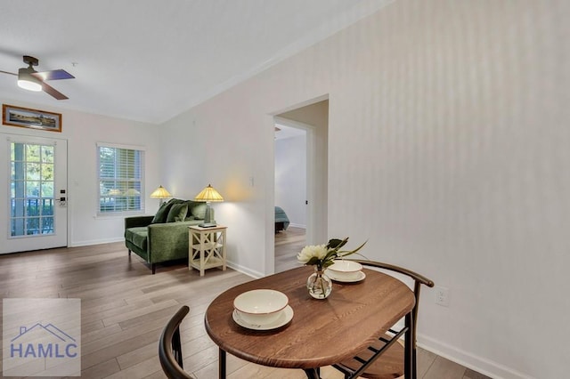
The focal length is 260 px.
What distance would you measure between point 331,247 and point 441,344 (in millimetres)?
1370

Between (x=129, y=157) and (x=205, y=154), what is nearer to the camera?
(x=205, y=154)

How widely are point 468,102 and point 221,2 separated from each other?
2.03 meters

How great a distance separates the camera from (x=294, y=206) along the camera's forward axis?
7648 millimetres

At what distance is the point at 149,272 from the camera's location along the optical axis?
11.6 feet

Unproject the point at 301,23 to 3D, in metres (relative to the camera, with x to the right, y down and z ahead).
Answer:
(0.15, -1.56, 2.47)

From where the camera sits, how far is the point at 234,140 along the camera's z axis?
3729 millimetres

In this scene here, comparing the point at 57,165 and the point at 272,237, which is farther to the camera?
the point at 57,165

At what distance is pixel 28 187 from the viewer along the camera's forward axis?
14.9 feet

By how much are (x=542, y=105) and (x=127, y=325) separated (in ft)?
10.7

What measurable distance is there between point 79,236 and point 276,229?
3.95 meters

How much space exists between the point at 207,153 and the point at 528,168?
12.8 feet

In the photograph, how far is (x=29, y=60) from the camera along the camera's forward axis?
3.07 m

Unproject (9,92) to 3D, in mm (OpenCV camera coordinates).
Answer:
(-4468, -1566, 4281)

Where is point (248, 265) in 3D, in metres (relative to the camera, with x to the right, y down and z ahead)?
(-0.49, 1.02, 3.53)

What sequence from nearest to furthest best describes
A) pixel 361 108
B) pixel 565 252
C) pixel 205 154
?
1. pixel 565 252
2. pixel 361 108
3. pixel 205 154

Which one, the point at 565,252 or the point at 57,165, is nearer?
the point at 565,252

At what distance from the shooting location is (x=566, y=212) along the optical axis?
54.6 inches

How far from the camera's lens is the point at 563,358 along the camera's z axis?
1.40 meters

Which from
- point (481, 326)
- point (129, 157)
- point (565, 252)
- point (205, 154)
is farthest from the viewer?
point (129, 157)

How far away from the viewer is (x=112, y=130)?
540cm

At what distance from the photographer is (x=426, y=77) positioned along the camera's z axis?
1886 millimetres

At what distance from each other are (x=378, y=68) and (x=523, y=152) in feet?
3.83
